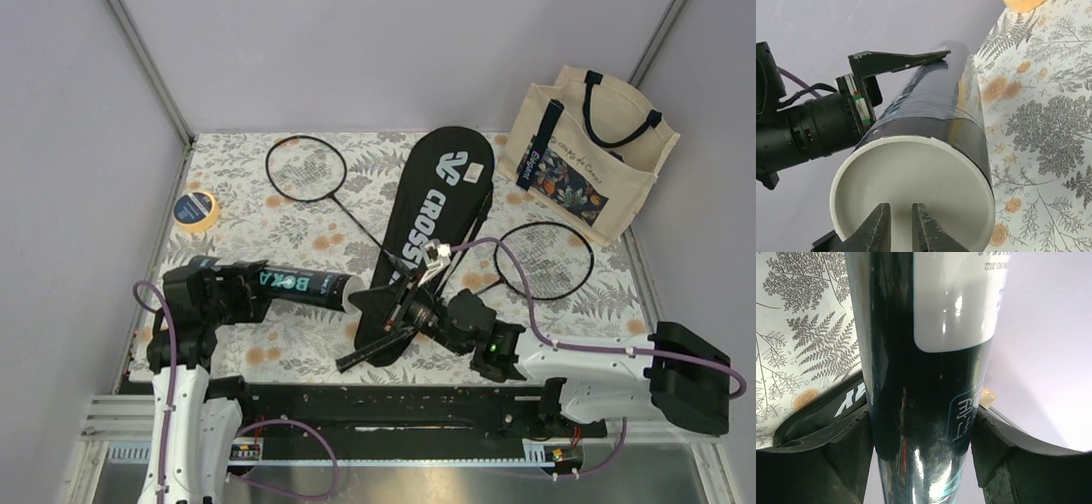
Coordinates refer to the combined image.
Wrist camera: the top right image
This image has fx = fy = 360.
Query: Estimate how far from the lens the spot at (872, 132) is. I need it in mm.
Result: 158
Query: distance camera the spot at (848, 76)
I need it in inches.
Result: 12.4
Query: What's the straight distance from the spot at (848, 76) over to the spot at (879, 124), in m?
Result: 0.164
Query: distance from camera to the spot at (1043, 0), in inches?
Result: 23.3
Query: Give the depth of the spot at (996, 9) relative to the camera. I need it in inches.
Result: 28.7
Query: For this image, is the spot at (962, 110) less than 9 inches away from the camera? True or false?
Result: True.
